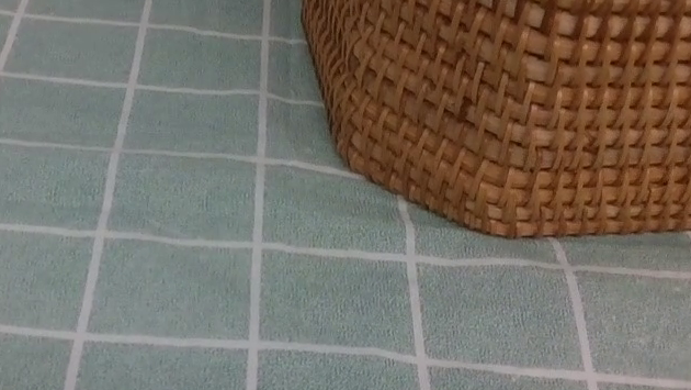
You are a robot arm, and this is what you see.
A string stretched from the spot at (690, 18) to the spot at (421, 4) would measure 3 in.
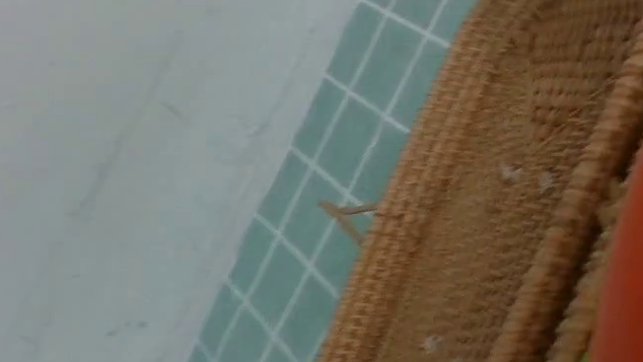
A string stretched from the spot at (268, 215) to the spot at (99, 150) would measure 5 in.
